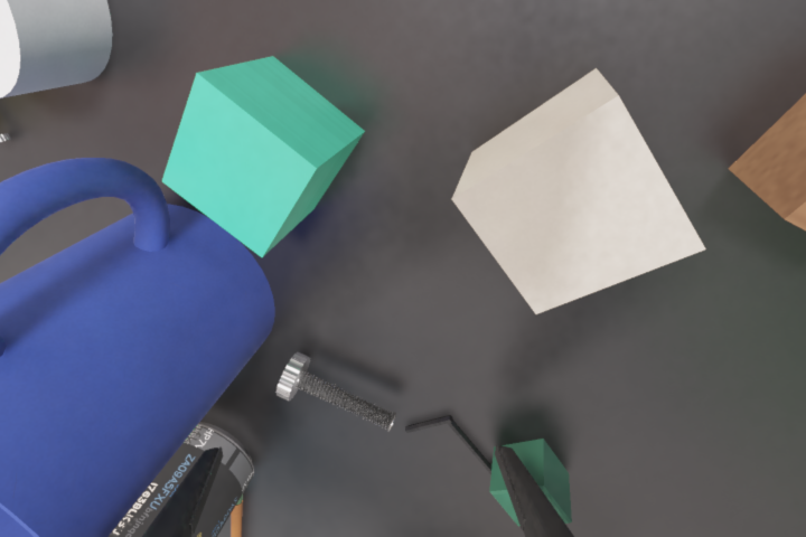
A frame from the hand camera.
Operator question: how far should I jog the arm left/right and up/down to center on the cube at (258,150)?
2.2 cm left, 10.3 cm up

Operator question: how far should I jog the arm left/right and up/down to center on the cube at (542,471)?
6.4 cm right, 0.8 cm down

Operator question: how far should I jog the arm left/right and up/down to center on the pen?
8.5 cm left, 15.0 cm down

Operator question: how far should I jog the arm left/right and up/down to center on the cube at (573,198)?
4.1 cm right, 9.7 cm up

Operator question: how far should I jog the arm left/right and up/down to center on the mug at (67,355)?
7.0 cm left, 5.7 cm up

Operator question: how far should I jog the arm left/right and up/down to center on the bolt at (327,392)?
1.3 cm left, 0.4 cm up

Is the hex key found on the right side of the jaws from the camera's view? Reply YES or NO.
YES

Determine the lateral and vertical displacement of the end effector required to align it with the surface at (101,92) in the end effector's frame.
8.6 cm left, 11.5 cm up

